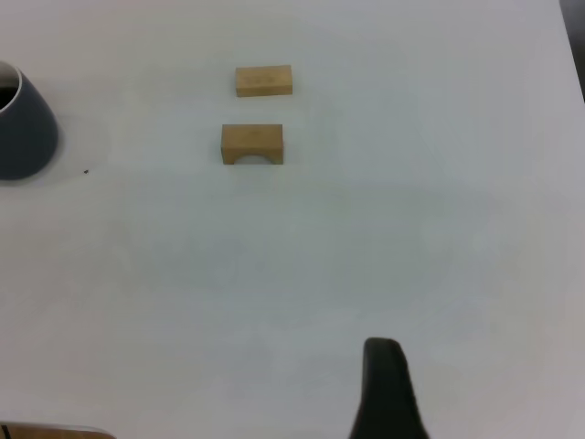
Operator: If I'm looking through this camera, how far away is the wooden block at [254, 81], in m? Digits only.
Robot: 0.593
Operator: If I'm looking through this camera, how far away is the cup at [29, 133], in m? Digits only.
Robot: 0.518
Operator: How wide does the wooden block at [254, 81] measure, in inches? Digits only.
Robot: 1.2
